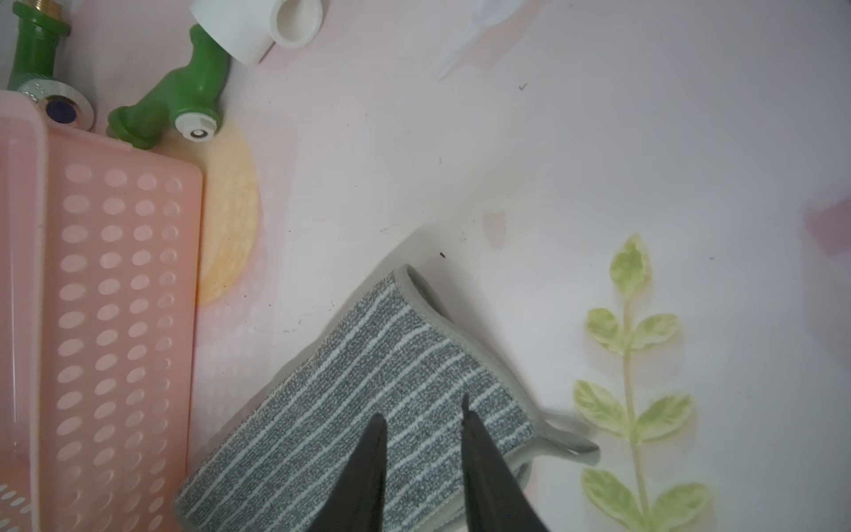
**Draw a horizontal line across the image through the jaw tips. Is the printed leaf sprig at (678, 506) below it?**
Yes.

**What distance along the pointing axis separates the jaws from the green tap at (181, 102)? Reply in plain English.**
Looking down the gripper's axis, the fingertips are behind the green tap at (181, 102) by 5.9 in.

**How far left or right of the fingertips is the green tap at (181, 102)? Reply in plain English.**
To be in line with the green tap at (181, 102), the fingertips should slide 6.2 in left.

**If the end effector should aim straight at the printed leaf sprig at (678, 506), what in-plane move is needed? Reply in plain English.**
In the plane normal to the approach direction, the tool must move to align with the printed leaf sprig at (678, 506) by 5.0 in right and 3.2 in down.

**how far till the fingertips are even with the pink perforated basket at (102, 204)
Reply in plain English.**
The forward offset of the pink perforated basket at (102, 204) from the gripper's fingertips along the gripper's pointing direction is 3.8 in.

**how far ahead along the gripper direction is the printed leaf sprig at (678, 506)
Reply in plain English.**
The approach-axis offset between the TCP and the printed leaf sprig at (678, 506) is 0.8 in.

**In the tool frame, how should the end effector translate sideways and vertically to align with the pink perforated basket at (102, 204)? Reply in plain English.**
The sideways and vertical offset from the gripper's axis to the pink perforated basket at (102, 204) is 7.0 in left and 1.6 in up.

